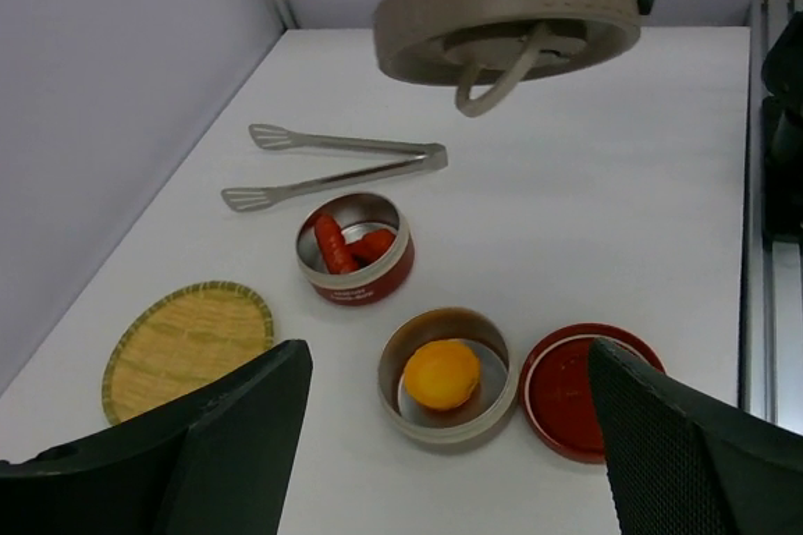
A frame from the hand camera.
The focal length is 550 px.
Q: If a second camera were placed far out along the first camera's view direction, facing back at it, which object would it see as closer, the beige lid at pixel column 437, row 32 or the red lid at pixel column 554, row 388?
[A] the red lid
[B] the beige lid
A: A
Q: If the beige lid at pixel column 437, row 32 were moved to exactly where the orange-yellow food at pixel column 443, row 369 is, would it look bigger in the photo?
[A] no
[B] yes
A: A
Q: Should a stitched panorama frame go on the left or right edge to reveal more space on the red lid at pixel column 554, row 388's side of the gripper?
[A] right
[B] left
A: A
Q: If pixels are streamed from the bottom row upward, does the beige lid at pixel column 437, row 32 arrive after the orange-yellow food at pixel column 443, row 369?
[A] no
[B] yes
A: B
